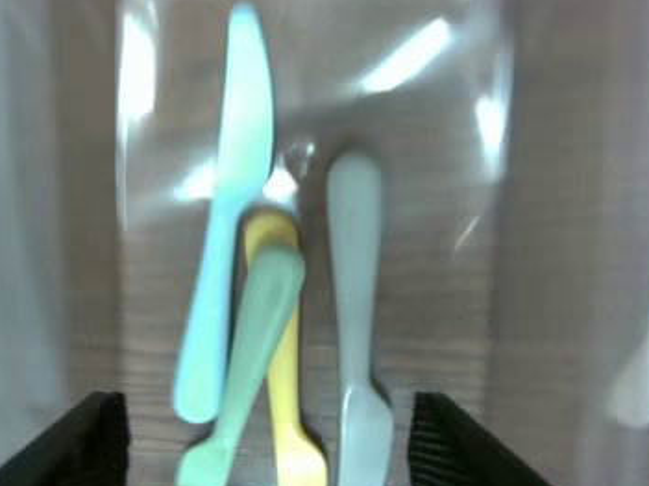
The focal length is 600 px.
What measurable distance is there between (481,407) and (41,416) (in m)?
0.20

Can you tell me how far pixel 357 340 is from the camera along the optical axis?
248 millimetres

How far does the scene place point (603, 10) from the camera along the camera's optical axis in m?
0.23

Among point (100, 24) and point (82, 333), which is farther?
point (82, 333)

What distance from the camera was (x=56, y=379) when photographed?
0.26 m

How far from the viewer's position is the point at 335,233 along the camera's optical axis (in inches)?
9.59

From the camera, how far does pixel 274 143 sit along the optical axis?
0.794ft

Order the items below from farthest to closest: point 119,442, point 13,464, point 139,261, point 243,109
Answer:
point 139,261 → point 243,109 → point 119,442 → point 13,464

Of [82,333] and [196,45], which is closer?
[196,45]

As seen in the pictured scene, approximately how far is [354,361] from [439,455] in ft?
0.55

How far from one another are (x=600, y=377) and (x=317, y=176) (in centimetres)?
14.2

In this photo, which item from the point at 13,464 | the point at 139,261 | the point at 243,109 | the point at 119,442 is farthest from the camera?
the point at 139,261

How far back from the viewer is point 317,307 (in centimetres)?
25.6

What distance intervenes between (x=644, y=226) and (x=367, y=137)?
0.374 ft

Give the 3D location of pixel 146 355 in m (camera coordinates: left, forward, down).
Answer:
(0.078, 0.260, 0.050)

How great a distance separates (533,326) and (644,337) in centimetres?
4.3

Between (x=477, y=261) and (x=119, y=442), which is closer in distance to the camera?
(x=119, y=442)

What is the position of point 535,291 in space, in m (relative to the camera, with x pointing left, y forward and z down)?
(-0.084, 0.255, 0.019)

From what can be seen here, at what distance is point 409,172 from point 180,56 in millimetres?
105

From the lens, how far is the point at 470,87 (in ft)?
0.79

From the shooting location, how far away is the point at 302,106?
24.1 cm

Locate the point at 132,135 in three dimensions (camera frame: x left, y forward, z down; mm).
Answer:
(81, 243, -45)

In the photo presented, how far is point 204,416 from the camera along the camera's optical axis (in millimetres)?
258
